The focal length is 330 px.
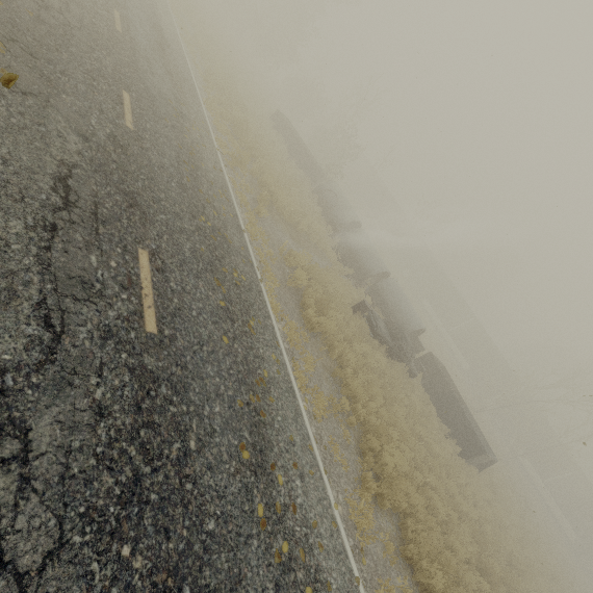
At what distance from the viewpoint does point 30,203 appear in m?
3.97

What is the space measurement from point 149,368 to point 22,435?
1490 millimetres

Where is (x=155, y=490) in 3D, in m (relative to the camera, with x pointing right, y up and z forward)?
(-1.46, -2.01, 3.45)

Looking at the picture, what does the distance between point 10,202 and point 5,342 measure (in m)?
1.84

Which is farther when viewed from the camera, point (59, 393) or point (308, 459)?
point (308, 459)

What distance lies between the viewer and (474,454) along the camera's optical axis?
56.2 feet

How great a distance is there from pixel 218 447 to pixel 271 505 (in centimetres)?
116

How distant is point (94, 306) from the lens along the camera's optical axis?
13.0ft

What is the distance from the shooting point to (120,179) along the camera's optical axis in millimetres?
5682

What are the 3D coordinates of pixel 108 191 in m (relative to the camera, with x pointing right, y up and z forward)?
(-3.06, 1.70, 5.27)

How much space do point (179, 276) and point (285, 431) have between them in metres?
3.31

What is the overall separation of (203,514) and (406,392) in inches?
514

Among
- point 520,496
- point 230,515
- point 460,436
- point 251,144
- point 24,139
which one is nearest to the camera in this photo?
point 230,515

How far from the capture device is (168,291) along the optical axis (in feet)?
17.1

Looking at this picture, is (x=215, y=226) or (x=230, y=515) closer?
(x=230, y=515)

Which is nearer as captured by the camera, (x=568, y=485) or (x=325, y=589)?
(x=325, y=589)

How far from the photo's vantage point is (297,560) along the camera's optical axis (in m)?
4.63

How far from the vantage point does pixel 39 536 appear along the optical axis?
8.34 feet

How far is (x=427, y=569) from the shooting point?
296 inches

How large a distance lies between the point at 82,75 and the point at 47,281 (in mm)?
5350

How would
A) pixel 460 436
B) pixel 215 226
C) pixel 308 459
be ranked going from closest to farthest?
1. pixel 308 459
2. pixel 215 226
3. pixel 460 436

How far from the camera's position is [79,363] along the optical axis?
3.47 m

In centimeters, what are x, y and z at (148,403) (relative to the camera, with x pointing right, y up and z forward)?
(-175, -125, 390)
